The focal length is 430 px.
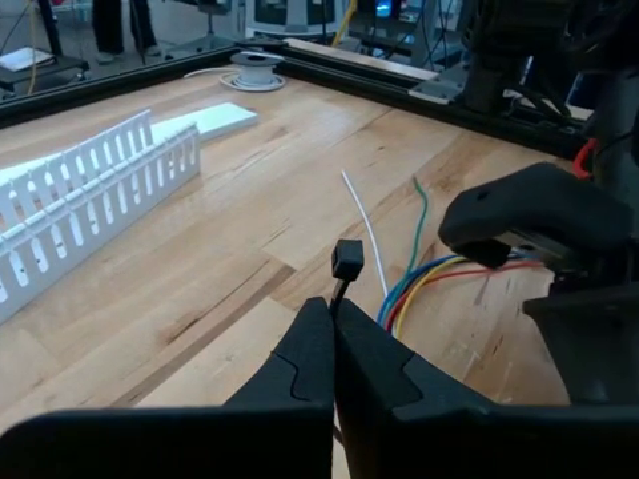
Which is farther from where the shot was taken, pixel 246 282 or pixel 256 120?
pixel 256 120

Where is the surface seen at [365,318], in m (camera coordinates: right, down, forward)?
(0.010, 0.017, 0.091)

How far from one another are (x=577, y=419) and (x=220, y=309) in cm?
23.7

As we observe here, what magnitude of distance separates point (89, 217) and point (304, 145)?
22.9cm

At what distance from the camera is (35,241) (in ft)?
0.775

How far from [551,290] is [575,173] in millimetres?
267

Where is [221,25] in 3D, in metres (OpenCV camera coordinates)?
(-0.688, -1.497, 2.978)

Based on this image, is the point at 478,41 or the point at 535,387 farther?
the point at 478,41

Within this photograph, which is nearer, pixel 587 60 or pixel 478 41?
pixel 587 60

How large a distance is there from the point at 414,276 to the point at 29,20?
357.9cm

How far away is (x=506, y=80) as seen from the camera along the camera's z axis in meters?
0.477

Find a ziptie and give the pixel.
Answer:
(345,261)

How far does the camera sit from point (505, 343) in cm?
25.6

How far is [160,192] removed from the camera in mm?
334

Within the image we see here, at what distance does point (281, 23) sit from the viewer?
212.9 centimetres

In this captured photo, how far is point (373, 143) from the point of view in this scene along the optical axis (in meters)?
0.457

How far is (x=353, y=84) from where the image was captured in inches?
22.27

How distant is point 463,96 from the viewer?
0.512 m
